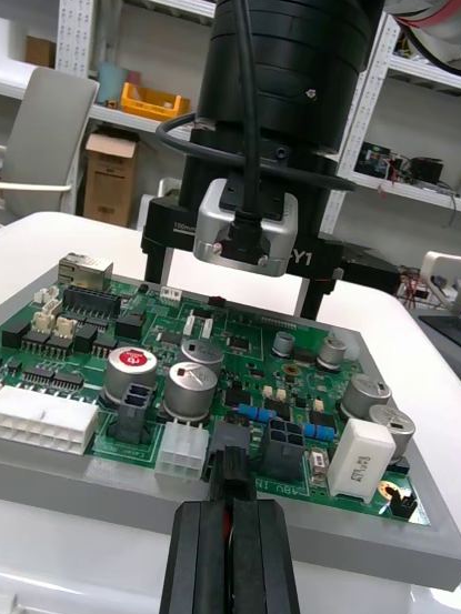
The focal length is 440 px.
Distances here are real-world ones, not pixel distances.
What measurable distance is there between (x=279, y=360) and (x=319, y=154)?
0.365ft

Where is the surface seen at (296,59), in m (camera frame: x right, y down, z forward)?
(0.031, -0.119, 0.209)

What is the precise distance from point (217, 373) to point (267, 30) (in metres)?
0.165

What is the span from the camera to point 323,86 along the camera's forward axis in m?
0.215

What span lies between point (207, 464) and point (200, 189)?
6.21 inches

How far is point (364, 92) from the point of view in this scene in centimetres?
224.9

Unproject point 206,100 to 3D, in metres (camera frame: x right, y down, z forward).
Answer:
(-0.013, -0.111, 0.237)

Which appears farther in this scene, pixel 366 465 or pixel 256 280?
pixel 256 280

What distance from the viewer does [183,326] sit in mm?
229

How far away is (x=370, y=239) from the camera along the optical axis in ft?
9.551

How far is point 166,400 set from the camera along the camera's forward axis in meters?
0.159

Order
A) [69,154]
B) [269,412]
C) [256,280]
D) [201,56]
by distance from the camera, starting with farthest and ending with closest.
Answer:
[201,56] → [69,154] → [256,280] → [269,412]

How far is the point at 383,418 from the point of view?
160 mm

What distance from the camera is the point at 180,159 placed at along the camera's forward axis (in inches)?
104.14

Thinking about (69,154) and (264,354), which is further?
(69,154)

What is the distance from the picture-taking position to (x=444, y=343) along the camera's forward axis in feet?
4.588

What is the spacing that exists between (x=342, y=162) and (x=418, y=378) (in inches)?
81.23

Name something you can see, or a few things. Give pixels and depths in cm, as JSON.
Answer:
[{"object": "harness plug", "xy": [229, 456], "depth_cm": 12.4}]
